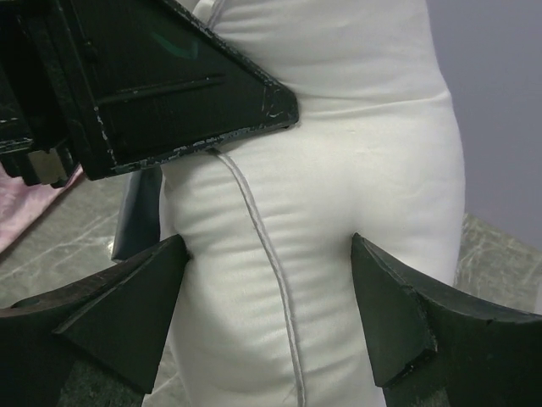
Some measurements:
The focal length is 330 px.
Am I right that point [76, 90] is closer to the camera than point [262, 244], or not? Yes
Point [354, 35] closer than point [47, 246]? Yes
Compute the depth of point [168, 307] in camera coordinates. Around 5.0 inches
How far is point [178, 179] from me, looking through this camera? Around 5.5 inches
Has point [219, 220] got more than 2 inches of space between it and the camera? Yes
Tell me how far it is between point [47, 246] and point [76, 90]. Around 22.3 inches
